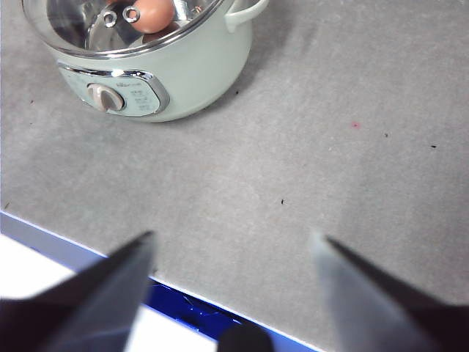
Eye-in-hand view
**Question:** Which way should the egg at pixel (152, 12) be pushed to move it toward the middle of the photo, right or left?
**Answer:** right

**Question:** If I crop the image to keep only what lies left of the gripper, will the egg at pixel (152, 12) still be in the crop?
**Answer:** yes

